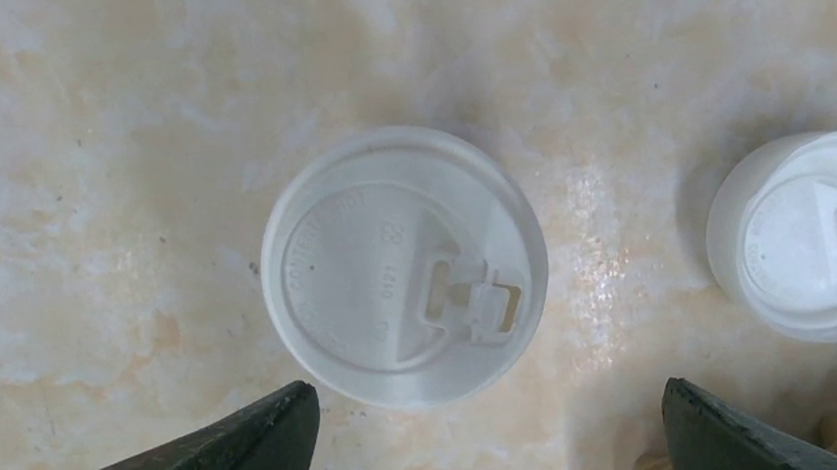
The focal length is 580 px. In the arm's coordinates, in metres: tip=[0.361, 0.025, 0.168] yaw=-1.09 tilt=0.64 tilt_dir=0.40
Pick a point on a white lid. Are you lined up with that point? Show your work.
White lid: at (403, 256)
Spot straight below the gripper: (485, 351)
Offset right in the picture ≈ -0.024 m
Offset up in the picture ≈ 0.030 m
Picture right, in the arm's axes = (cos(yaw), sin(yaw)) = (cos(-1.09), sin(-1.09)) = (0.462, -0.887)
Picture up, in the arm's axes = (-sin(yaw), cos(yaw)) = (0.887, 0.462)
Move = offset right · picture right + offset up · picture up = -0.024 · (0.462, -0.887) + 0.030 · (0.887, 0.462) = (0.016, 0.035) m
Goal = tip + move = (0.361, 0.025) + (0.016, 0.035) = (0.377, 0.060) m
Distance to move = √(0.016² + 0.035²) = 0.038 m
Lined up (within 0.02 m)? 0.038 ≥ 0.02, so no
